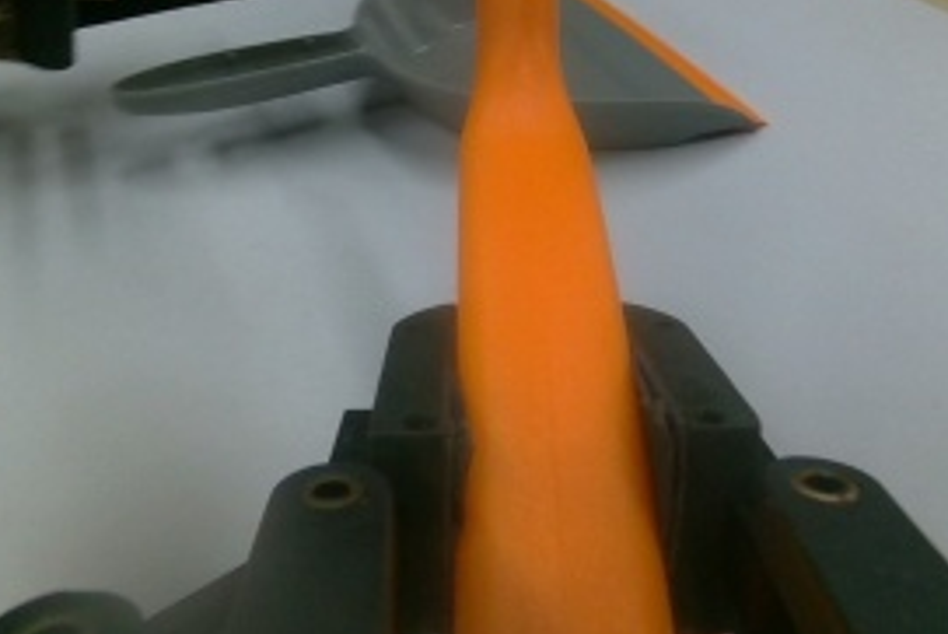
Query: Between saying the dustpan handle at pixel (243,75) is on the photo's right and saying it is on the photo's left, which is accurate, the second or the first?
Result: the second
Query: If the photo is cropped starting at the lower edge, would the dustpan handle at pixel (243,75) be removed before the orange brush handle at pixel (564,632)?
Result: no
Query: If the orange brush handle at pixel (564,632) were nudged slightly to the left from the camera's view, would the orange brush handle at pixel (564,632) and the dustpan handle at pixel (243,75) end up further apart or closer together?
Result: closer together
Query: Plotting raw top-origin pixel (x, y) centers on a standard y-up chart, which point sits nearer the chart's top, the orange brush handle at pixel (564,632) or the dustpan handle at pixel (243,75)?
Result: the orange brush handle
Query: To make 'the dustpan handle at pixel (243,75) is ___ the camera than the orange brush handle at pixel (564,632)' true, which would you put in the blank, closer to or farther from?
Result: farther from
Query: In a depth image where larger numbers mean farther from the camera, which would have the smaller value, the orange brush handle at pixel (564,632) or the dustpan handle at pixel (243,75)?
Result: the orange brush handle
